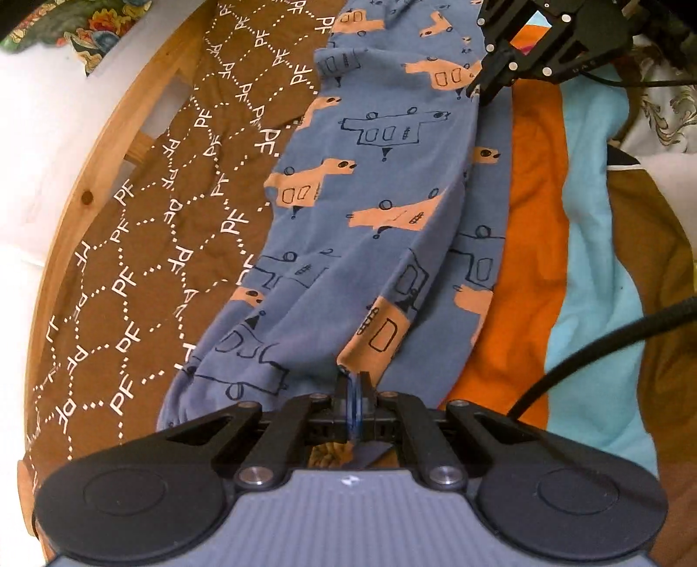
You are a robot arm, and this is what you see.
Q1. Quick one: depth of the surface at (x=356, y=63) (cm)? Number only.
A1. 27.5

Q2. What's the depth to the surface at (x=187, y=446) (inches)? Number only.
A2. 2.6

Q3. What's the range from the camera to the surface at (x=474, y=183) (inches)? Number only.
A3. 8.3

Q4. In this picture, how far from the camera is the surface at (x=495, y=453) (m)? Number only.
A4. 0.064

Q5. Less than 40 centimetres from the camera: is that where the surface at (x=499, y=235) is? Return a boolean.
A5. True

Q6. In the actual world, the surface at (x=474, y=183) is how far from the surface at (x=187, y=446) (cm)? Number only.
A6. 22.9

